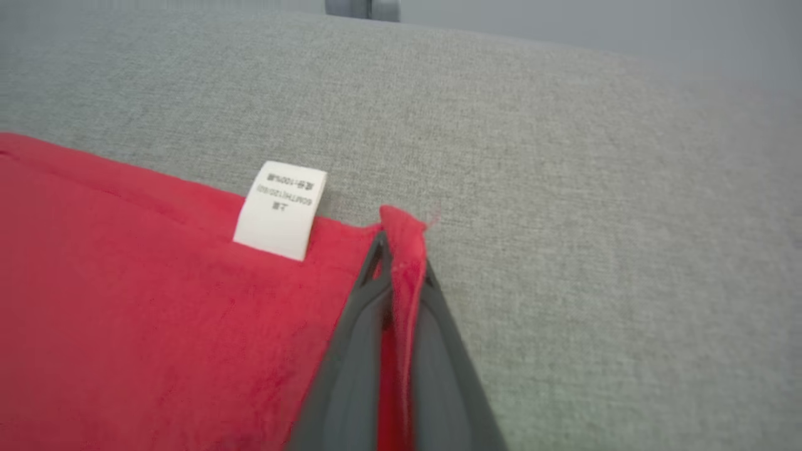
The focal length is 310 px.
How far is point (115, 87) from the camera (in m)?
0.148
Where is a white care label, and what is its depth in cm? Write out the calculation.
Pixel: (281, 210)
Opposite edges: (267, 251), (292, 164)
Size in pixels = √((292 - 267)² + (251 - 164)²) = 91 px
Real size ≈ 3.1 cm
Depth = focal length × real size / size in pixels = 310 × 3.1 / 91 = 10.6 cm
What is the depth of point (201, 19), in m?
0.189
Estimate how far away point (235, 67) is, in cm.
15.9
